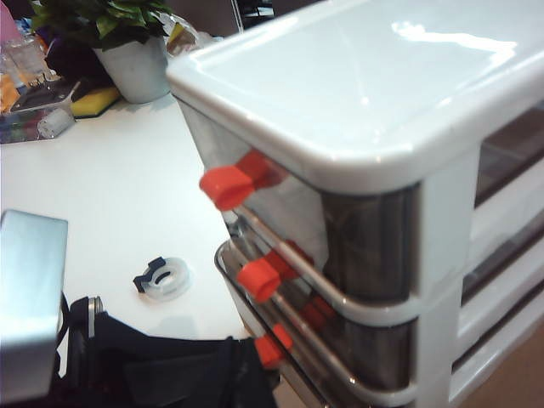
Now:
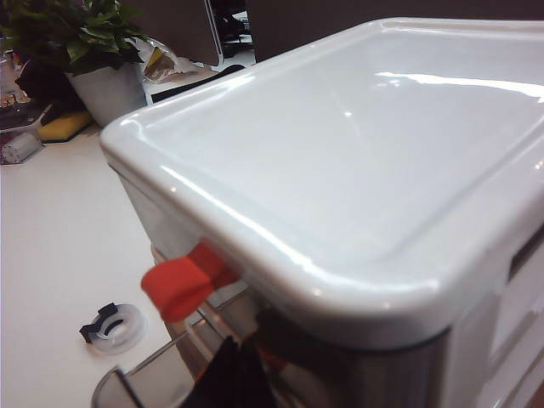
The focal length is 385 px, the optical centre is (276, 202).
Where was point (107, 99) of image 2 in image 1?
[134, 73]
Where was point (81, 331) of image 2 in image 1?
[134, 281]
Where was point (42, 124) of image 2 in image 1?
[73, 100]
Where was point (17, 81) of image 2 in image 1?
[46, 59]
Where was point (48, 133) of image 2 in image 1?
[79, 108]
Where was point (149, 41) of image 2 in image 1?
[170, 16]
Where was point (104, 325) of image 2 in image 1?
[154, 276]
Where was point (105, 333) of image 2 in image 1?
[156, 282]
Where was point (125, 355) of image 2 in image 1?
[174, 302]
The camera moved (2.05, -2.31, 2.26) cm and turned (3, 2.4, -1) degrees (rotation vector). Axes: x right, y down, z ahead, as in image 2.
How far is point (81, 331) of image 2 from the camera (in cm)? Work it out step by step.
Same point in image 1: (134, 281)
Lens distortion: small
With the camera's turn undone = (134, 281) rotated by (-3, -2.4, 1) degrees = (112, 301)
Disparity in x = 112 − 81 = 31 px
Pixels from centre = 112 − 276 = -164 px
Depth = (focal length × move right − pixels from centre × move ahead) / disparity = (385 × 2.05 − (-164) × 2.26) / 31 = (789.25 − (-370.64)) / 31 = 1159.89 / 31 = 37.4 cm
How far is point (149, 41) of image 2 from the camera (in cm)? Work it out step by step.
Same point in image 1: (170, 16)
Lens distortion: small
With the camera's turn undone = (170, 16) rotated by (-3, -2.4, 1) degrees = (158, 36)
Disparity in x = 158 − 149 = 9 px, too small to triangulate
Depth ≈ 116.4 cm
